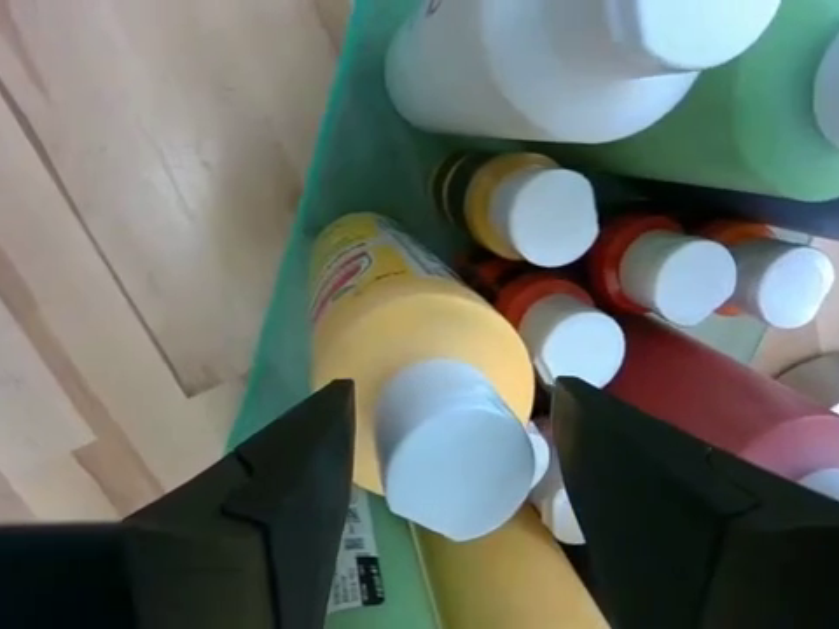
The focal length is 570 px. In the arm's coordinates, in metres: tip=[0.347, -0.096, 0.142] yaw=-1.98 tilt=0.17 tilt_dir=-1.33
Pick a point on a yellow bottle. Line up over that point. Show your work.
Yellow bottle: pixel (429, 352)
Spot straight below the gripper: (470, 406)
Offset right in the picture ≈ -0.006 m
Offset up in the picture ≈ 0.007 m
Picture right, in the arm's axes = (cos(yaw), sin(yaw)) = (cos(-1.98), sin(-1.98)) = (-0.398, -0.917)
Picture up, in the arm's axes = (-sin(yaw), cos(yaw)) = (0.917, -0.398)
Move = offset right × picture right + offset up × picture up = -0.006 × (-0.398, -0.917) + 0.007 × (0.917, -0.398) = (0.009, 0.003) m
Goal = tip + move = (0.347, -0.096) + (0.009, 0.003) = (0.356, -0.093) m
Distance to move = √(0.009² + 0.003²) = 0.009 m
Lined up before moving (within 0.02 m)? 0.009 < 0.02, so yes
